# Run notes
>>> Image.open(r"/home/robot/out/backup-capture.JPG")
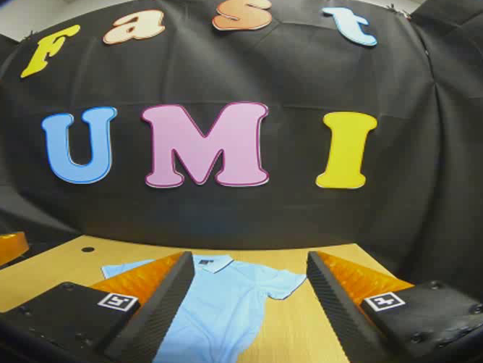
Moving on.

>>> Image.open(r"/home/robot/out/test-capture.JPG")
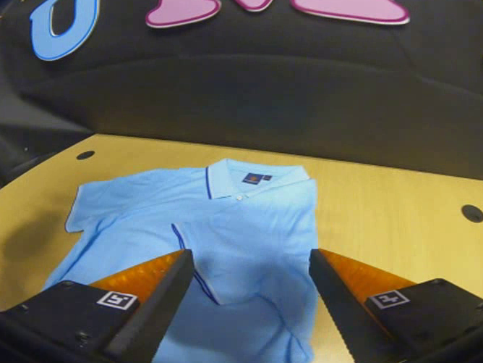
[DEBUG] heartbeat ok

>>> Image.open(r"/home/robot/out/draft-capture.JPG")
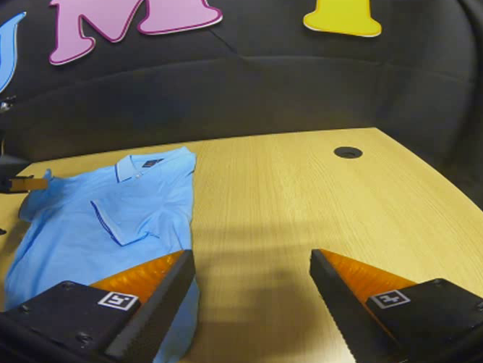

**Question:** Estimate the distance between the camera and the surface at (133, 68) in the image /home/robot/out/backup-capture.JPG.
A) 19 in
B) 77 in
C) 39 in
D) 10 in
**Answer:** A

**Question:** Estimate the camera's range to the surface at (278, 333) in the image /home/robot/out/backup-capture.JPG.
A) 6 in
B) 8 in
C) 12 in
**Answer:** C

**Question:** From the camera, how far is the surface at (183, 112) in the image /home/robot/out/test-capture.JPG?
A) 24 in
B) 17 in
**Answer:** B

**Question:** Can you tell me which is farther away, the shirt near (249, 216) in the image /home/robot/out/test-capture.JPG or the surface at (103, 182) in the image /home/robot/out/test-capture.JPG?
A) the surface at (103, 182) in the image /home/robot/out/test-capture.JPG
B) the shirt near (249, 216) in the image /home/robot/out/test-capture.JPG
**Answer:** A

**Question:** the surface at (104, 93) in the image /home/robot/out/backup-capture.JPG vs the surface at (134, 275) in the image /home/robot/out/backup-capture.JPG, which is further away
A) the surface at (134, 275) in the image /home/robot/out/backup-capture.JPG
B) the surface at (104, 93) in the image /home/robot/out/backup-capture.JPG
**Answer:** B

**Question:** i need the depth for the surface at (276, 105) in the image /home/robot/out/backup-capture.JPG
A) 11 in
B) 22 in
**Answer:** B

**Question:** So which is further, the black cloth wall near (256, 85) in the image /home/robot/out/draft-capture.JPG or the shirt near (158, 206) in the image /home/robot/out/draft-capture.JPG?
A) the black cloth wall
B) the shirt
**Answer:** A

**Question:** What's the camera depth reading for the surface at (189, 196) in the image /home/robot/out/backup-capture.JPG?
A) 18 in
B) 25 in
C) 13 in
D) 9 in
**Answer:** B

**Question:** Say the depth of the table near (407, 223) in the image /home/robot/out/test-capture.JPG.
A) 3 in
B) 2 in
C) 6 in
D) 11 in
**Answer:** D

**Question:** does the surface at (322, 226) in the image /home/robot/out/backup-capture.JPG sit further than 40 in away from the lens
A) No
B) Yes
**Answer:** A

